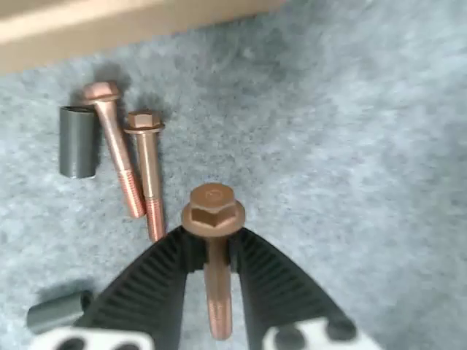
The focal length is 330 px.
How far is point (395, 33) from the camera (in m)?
0.173
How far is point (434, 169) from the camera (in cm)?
19.8
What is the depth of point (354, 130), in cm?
18.7
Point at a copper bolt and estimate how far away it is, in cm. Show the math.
Location: (101, 94)
Endpoints: (96, 82), (139, 189)
Size in pixels = sqrt((139 - 96)^2 + (189 - 82)^2) = 115 px
True size ≈ 5.9 cm
Depth = focal length * true size / size in pixels = 330 * 5.9 / 115 = 16.9 cm
